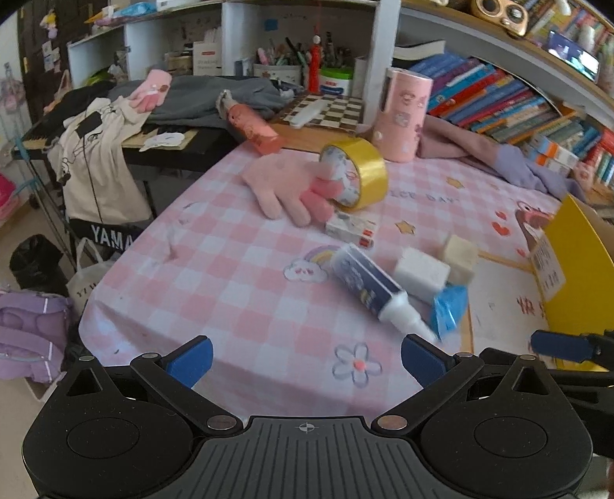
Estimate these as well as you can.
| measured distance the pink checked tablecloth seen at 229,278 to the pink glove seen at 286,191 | 5.4 inches |
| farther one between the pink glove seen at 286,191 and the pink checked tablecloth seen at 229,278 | the pink glove |
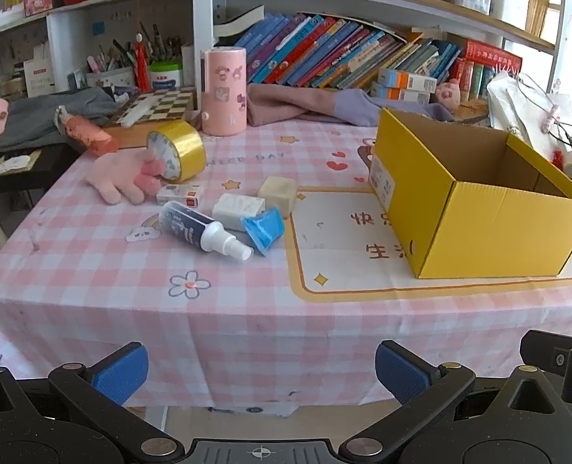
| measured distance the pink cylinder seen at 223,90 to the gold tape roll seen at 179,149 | 8.1 inches |
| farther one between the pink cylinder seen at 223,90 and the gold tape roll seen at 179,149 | the pink cylinder |
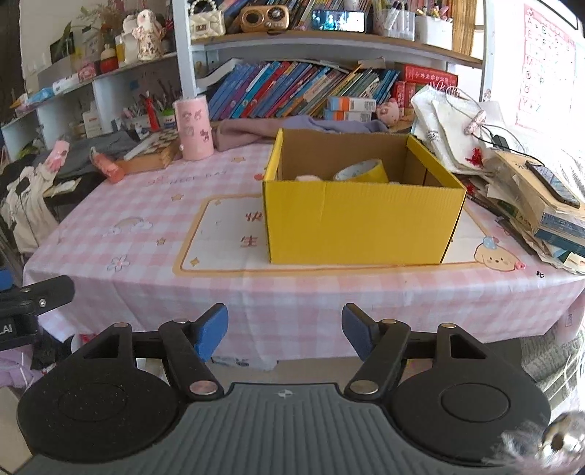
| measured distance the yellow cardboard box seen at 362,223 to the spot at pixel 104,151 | 28.9 inches |
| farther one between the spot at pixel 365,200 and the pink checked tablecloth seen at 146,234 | the pink checked tablecloth seen at 146,234 |
